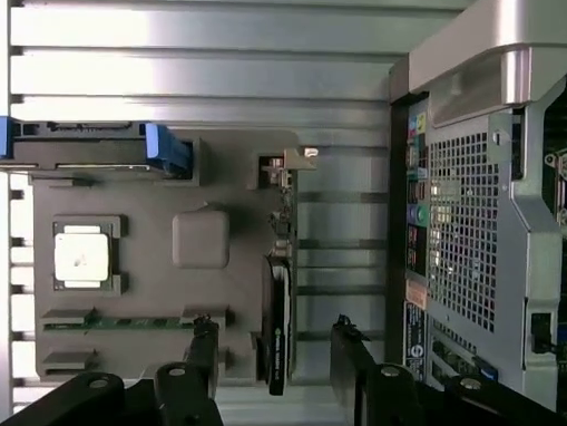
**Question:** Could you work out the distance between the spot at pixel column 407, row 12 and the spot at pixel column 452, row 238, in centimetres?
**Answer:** Looks like 20.3 centimetres.

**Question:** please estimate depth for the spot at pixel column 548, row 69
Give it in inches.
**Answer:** Roughly 8.5 inches.

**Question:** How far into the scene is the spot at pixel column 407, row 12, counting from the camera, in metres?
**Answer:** Roughly 0.375 metres.

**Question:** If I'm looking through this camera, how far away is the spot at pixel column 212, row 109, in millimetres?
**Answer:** Estimated at 366 millimetres.

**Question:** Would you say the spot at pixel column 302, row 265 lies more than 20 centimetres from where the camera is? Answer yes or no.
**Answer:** yes

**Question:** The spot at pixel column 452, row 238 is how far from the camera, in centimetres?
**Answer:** Estimated at 29.5 centimetres.

